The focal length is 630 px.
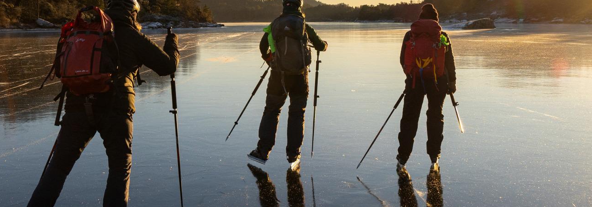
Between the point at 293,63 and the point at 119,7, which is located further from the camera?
the point at 293,63

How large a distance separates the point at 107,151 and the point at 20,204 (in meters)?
1.54

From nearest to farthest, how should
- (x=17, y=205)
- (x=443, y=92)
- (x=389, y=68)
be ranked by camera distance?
1. (x=17, y=205)
2. (x=443, y=92)
3. (x=389, y=68)

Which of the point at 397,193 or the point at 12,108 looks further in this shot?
the point at 12,108

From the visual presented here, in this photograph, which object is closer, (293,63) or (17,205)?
(17,205)

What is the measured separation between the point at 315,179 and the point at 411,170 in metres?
1.04

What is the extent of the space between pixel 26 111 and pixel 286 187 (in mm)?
6022

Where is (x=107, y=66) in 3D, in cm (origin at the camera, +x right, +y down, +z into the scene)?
(-116, -23, 386)

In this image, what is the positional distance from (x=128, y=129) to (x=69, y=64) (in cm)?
55

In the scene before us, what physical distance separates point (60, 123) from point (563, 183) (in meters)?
4.30

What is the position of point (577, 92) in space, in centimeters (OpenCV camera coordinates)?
(527, -21, 1181)

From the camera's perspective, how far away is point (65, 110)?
13.2 feet

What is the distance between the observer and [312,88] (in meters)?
12.4

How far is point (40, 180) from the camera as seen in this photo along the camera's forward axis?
13.1ft

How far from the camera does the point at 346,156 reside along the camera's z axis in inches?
269

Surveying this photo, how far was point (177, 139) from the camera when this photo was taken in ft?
15.2

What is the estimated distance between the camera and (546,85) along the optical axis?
1297 cm

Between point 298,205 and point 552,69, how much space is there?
13.4m

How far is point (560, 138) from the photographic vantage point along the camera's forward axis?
7.68 meters

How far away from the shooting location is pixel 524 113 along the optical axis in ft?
31.0

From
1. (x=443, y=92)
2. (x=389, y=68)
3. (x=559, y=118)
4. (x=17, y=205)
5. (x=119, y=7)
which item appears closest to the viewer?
(x=119, y=7)

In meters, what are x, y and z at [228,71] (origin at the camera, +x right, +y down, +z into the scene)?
(-1.78, -0.85, 16.61)

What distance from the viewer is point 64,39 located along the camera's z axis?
13.2 feet
